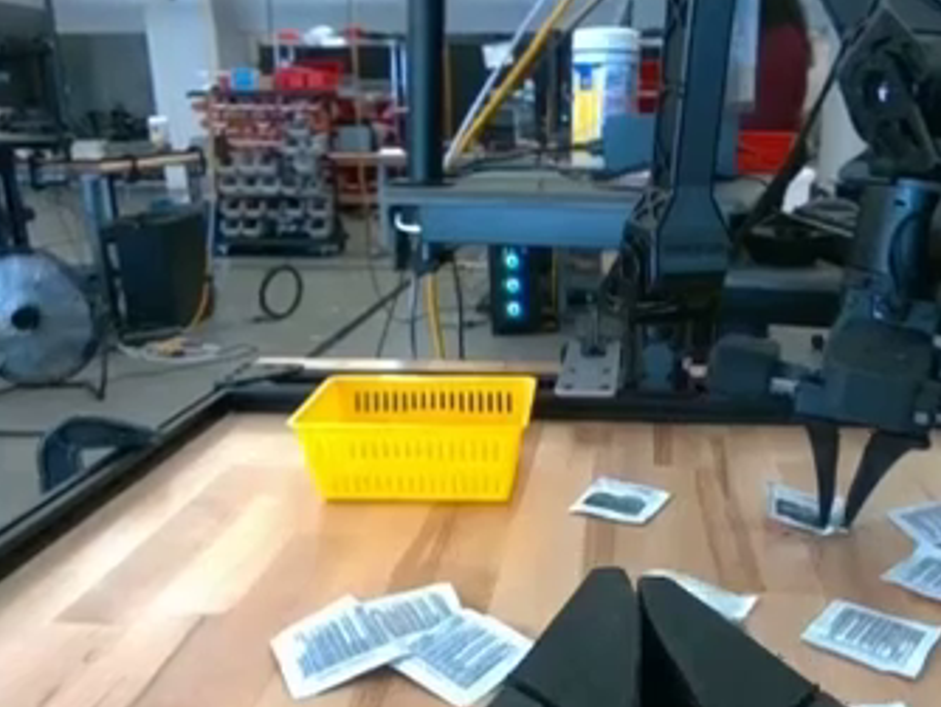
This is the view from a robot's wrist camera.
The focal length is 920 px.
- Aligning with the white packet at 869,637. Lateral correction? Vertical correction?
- right: 13.7 cm, down: 17.7 cm
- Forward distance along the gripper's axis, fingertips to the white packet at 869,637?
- 28.4 cm
